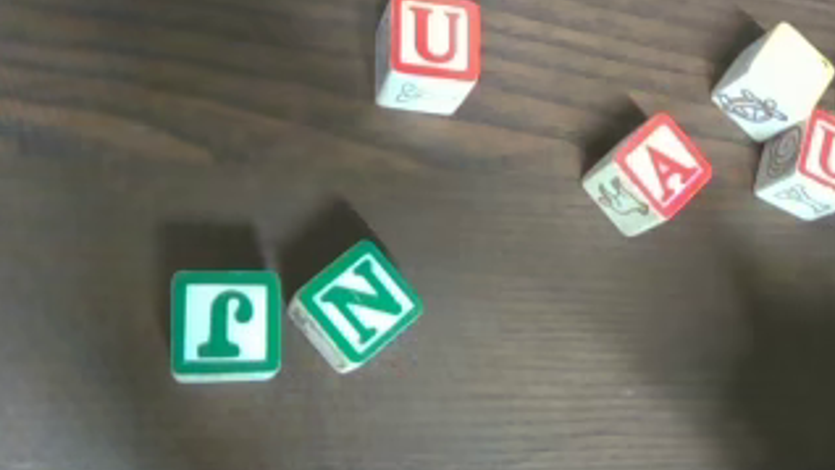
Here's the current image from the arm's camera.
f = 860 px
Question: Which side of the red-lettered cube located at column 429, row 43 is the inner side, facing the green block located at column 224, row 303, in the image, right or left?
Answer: left

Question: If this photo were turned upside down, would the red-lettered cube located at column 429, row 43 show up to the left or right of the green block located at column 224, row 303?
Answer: left

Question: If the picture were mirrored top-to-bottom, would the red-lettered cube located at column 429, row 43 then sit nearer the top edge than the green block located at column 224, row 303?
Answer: no

